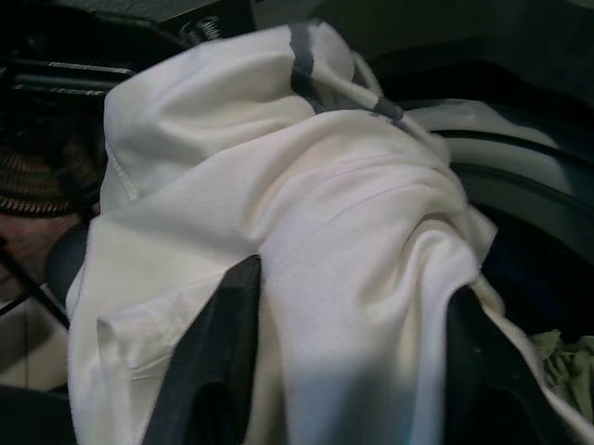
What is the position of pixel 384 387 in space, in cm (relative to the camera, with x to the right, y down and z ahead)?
(1.7, 3.4, 7.4)

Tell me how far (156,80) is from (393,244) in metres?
0.09

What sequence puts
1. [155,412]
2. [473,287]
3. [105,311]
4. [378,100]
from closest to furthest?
1. [155,412]
2. [473,287]
3. [105,311]
4. [378,100]

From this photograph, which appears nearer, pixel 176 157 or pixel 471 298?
pixel 471 298

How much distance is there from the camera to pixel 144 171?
129mm

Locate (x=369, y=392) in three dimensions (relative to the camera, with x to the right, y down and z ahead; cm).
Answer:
(1.4, 3.4, 7.3)

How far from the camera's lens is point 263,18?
222mm

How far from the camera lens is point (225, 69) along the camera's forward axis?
11.6cm

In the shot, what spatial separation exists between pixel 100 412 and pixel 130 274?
0.04 metres

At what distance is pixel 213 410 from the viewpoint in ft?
0.22

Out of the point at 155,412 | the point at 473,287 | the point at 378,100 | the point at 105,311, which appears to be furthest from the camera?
the point at 378,100

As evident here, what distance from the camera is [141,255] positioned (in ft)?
0.39

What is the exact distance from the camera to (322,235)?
9.0 centimetres

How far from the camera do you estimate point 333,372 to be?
0.07 m

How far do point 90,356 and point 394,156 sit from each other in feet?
0.33

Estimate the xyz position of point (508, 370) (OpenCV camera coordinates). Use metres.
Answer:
(0.038, 0.027, 0.067)

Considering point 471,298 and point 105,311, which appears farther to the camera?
point 105,311

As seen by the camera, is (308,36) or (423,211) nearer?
(423,211)

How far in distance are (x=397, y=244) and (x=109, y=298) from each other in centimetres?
8.4

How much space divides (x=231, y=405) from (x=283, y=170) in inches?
2.51

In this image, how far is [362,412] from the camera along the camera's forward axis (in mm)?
73

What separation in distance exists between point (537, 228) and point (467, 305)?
31.7 cm

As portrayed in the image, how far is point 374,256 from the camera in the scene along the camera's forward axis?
83 millimetres
